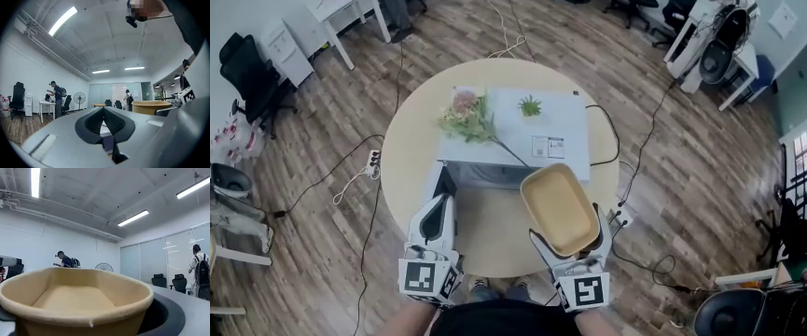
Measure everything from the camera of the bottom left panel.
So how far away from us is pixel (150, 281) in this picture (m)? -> Somewhere near 3.45 m.
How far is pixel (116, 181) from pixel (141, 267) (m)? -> They're about 3.52 m apart.
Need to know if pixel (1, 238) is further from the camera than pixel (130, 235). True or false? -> false
